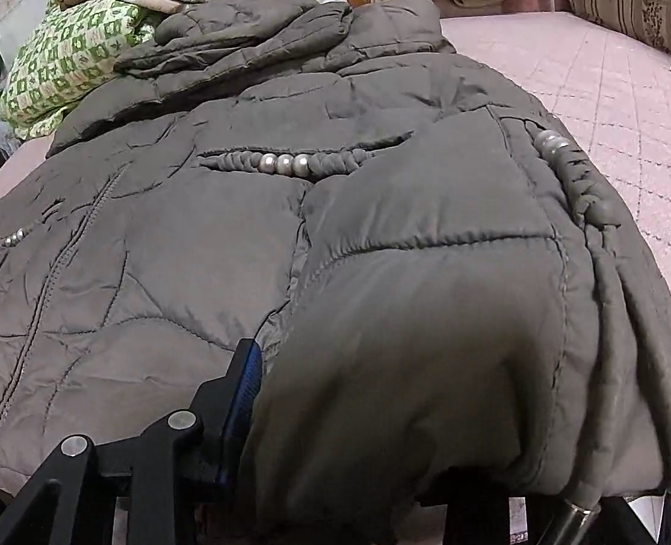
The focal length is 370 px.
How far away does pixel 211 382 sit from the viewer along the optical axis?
8.5cm

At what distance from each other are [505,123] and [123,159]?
0.27m

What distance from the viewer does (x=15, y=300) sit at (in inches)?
6.09

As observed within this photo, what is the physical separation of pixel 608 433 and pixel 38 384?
0.19 m

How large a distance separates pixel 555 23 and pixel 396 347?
65.8 centimetres

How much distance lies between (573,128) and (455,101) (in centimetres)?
9.7

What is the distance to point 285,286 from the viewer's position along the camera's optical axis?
129 millimetres

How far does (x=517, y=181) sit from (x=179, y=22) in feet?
1.42

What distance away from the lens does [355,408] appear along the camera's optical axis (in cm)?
6.7

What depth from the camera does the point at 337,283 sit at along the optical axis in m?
0.09

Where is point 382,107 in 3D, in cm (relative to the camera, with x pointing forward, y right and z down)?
(19.4, 2.7, -9.3)

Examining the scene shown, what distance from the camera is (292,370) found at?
76mm

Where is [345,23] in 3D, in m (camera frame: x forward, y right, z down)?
(0.304, 0.013, -0.244)

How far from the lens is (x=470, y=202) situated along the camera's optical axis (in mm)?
88

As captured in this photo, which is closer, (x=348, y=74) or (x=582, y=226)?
(x=582, y=226)

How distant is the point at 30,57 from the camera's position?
0.54 metres

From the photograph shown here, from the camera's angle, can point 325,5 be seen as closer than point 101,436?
No

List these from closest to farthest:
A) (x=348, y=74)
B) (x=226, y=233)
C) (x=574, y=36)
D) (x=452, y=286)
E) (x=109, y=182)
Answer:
1. (x=452, y=286)
2. (x=226, y=233)
3. (x=109, y=182)
4. (x=348, y=74)
5. (x=574, y=36)

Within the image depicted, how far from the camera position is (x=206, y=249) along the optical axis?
5.67 inches

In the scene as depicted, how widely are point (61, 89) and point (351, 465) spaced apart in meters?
0.92

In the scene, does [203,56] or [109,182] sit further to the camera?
[203,56]

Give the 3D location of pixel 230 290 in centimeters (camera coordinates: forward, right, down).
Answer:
(13.0, -3.8, 0.7)

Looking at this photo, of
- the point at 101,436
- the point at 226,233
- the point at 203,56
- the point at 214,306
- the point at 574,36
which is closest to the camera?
the point at 101,436
